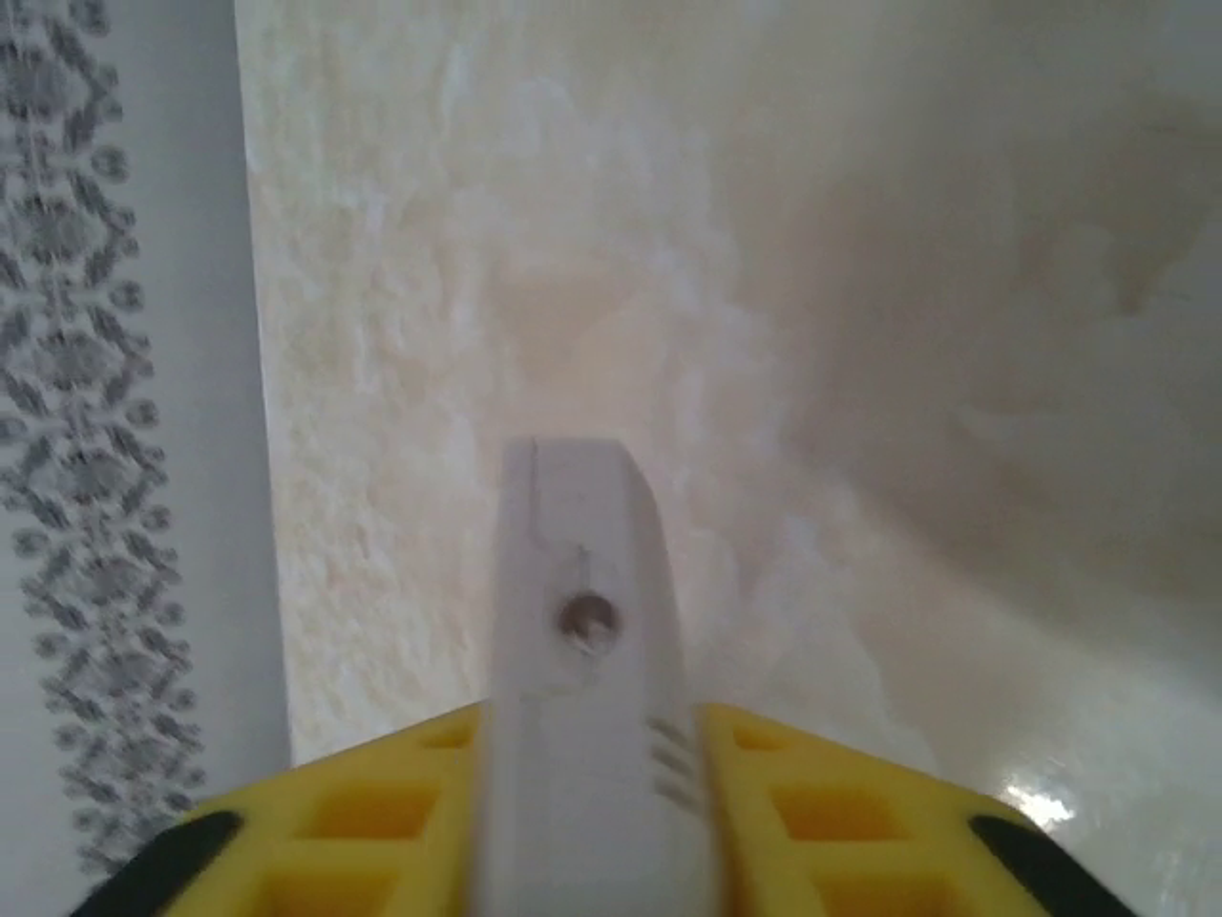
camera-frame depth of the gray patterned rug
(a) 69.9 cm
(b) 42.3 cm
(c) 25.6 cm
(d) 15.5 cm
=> (b) 42.3 cm
